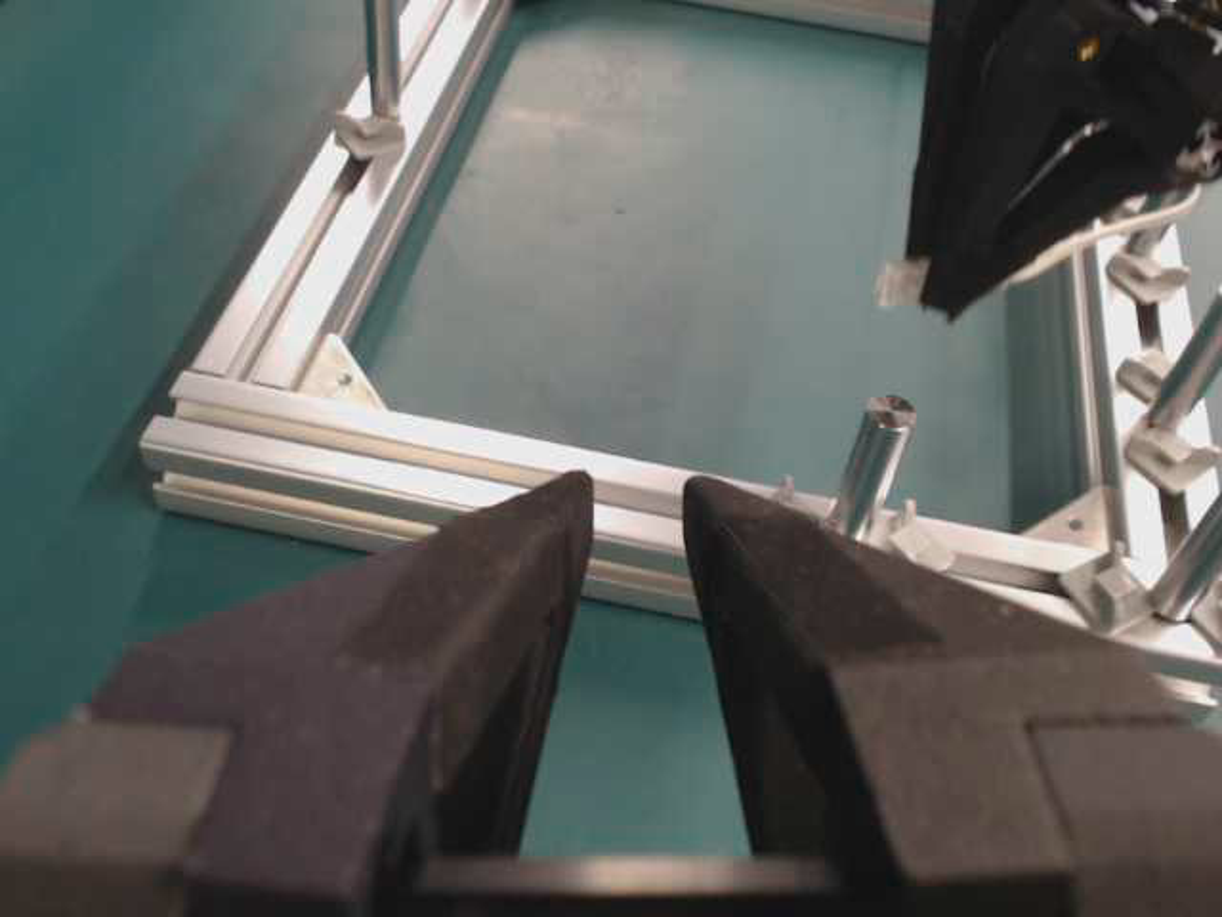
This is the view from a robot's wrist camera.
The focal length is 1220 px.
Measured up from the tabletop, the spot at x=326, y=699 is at 23.5 centimeters.
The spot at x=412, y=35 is 2.0 centimeters above the tabletop.
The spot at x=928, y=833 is 24.0 centimeters above the tabletop.
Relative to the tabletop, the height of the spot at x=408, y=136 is 2.5 centimeters.
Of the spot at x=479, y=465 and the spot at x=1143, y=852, the spot at x=479, y=465 is lower.
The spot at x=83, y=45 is 0.0 centimeters above the tabletop.
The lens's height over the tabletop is 29.2 centimeters.
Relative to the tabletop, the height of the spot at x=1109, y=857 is 24.1 centimeters.
